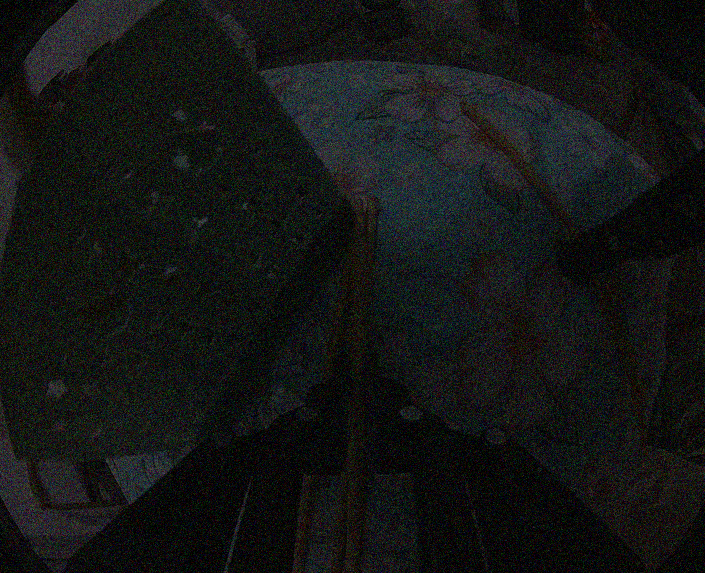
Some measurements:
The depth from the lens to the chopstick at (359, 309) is 0.112 m.
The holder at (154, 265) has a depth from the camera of 0.067 m.
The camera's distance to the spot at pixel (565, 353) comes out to 0.082 m.
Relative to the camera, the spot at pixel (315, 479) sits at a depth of 0.103 m.
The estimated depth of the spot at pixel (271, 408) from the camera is 0.120 m.
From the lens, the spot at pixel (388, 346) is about 0.109 m away.
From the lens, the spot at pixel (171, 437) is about 0.107 m away.
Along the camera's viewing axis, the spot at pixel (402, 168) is 0.127 m out.
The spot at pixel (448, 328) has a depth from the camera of 0.102 m.
